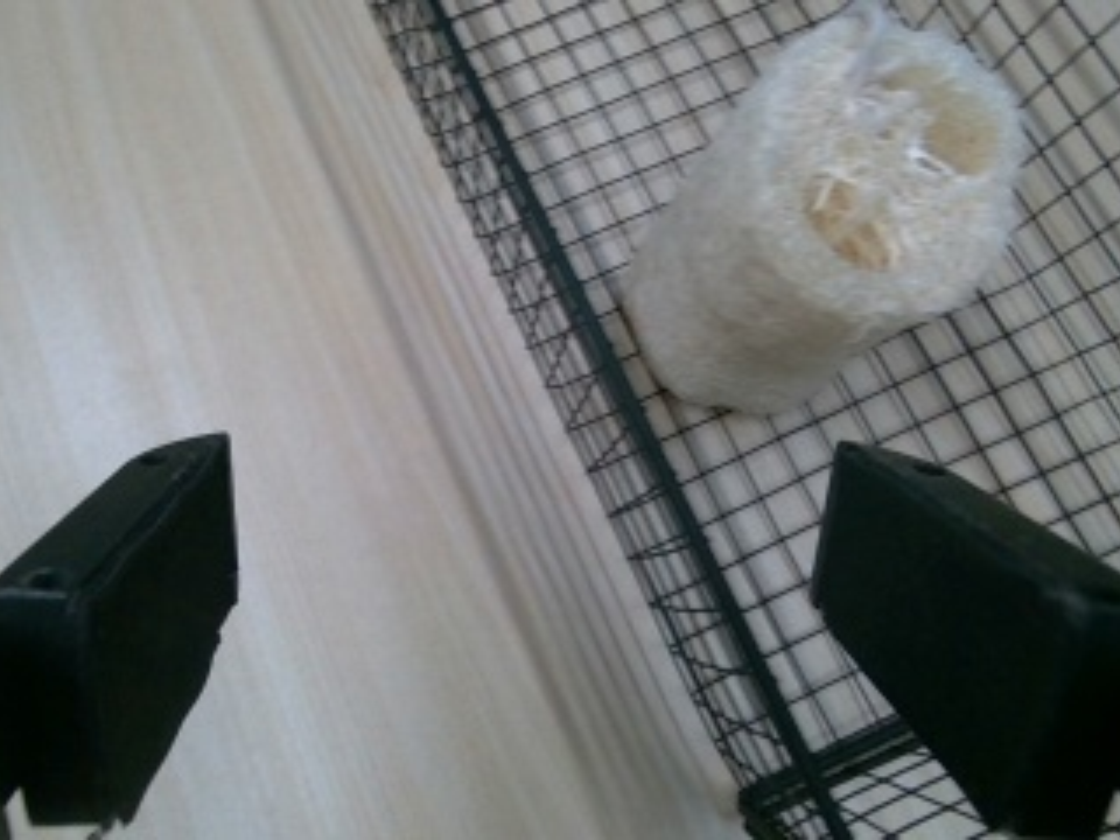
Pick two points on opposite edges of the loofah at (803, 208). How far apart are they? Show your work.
Actual span ~ 5.5 cm
Edge pixels: (716, 141), (938, 313)
Span in the image = sqrt((938 - 716)**2 + (313 - 141)**2) = 281 px
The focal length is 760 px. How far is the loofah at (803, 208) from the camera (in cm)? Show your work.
Distance = focal length * actual span / span in the image = 760 * 5.5 / 281 = 14.9 cm
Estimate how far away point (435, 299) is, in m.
0.232
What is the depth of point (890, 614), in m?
0.082
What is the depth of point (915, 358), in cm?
22.4
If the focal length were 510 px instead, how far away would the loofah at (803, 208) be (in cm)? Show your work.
Distance = focal length * actual span / span in the image = 510 * 5.5 / 281 = 10.0 cm
